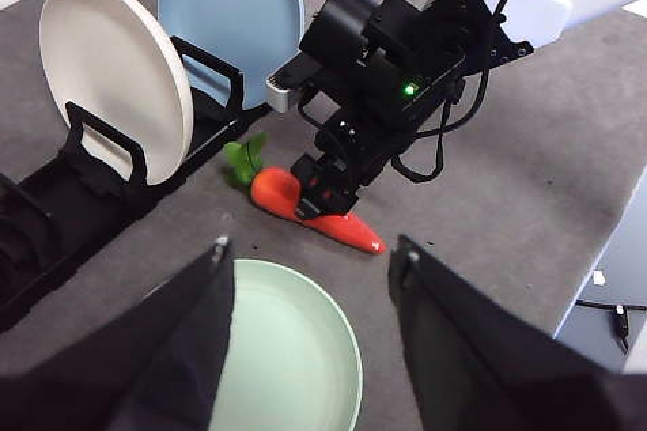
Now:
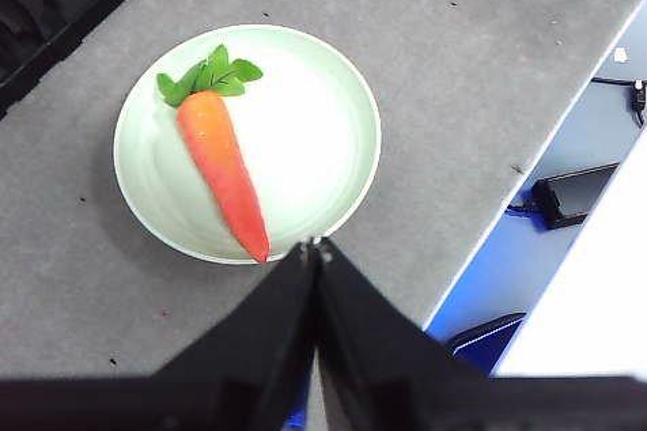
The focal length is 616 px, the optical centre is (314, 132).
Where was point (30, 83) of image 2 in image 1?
[20, 313]
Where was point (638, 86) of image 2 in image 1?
[619, 311]
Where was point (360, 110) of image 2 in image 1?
[342, 350]
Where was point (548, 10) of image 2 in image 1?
[518, 252]
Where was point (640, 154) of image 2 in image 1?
hidden
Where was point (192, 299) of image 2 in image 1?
out of view
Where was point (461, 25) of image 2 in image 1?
hidden
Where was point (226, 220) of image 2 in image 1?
out of view
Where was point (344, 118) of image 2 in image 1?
[326, 358]
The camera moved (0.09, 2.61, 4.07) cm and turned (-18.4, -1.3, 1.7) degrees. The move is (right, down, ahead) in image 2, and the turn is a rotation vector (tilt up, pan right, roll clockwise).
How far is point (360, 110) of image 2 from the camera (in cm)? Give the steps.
Match in image 1: (342, 350)
Lens distortion: small
With the camera's turn undone = (342, 350) rotated by (18.4, 1.3, -1.7) degrees = (357, 143)
Shift in y = 143 - 110 = 33 px
Pixels from centre = 143 - 132 = 11 px
Depth = (focal length · move down - pixels from centre · move ahead) / shift = (616 · 2.61 - 11 · 4.07) / 33 = (1607.76 - 44.77) / 33 = 1562.99 / 33 = 47.4 cm
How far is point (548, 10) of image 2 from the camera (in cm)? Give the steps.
Match in image 1: (518, 252)
Lens distortion: small
With the camera's turn undone = (518, 252) rotated by (18.4, 1.3, -1.7) degrees = (532, 46)
Shift in y = 46 - 10 = 36 px
Pixels from centre = 46 - 132 = -86 px
Depth = (focal length · move down - pixels from centre · move ahead) / shift = (616 · 2.61 - (-86) · 4.07) / 36 = (1607.76 - (-350.02)) / 36 = 1957.78 / 36 = 54.4 cm
